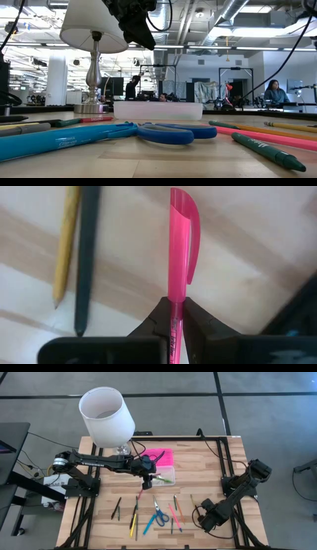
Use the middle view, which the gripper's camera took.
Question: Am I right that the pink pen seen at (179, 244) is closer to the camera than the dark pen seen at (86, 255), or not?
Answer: yes

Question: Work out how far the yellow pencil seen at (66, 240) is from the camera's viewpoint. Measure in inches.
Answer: 4.4 inches

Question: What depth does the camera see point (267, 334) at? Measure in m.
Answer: 0.165 metres

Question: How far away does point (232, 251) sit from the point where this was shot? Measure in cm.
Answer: 13.3 centimetres

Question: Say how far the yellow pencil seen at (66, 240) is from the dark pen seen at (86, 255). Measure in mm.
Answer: 16 millimetres

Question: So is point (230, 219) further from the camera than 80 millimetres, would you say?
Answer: yes

